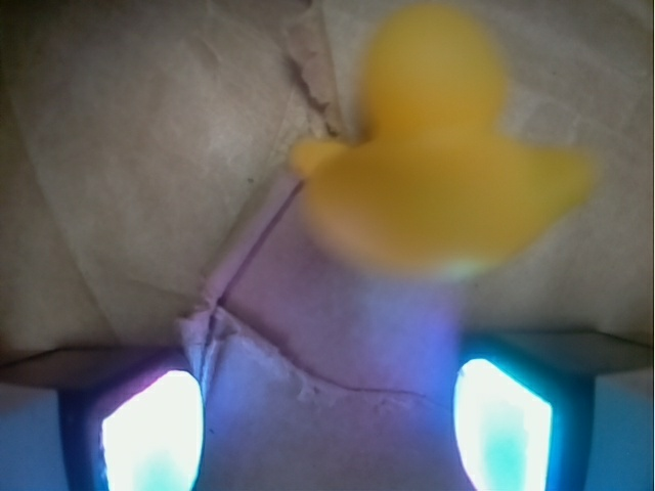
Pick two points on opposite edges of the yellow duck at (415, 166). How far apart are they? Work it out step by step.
Physical span ≈ 4.2 cm
Edge pixels: (321, 243), (505, 93)
Span in pixels = √((505 − 321)² + (243 − 93)²) = 237 px
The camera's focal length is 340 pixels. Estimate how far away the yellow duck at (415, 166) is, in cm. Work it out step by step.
Distance from the camera = focal length × physical span ÷ span in pixels = 340 × 4.2 ÷ 237 = 6.0 cm
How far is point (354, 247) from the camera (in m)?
0.061
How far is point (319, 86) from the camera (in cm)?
5.7
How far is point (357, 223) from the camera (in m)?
0.061
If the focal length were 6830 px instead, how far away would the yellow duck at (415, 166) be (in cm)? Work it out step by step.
Distance from the camera = focal length × physical span ÷ span in pixels = 6830 × 4.2 ÷ 237 = 121.0 cm
